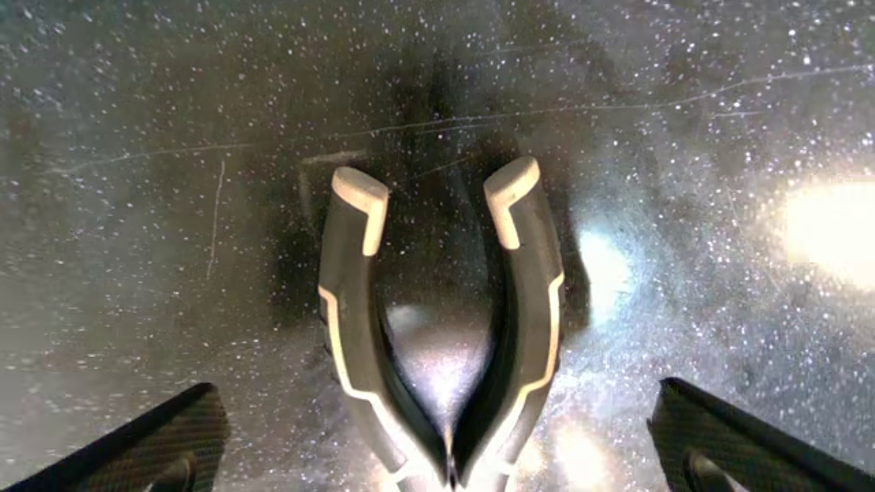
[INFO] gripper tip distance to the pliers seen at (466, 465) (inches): 1.2
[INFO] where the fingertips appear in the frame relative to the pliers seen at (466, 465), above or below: above
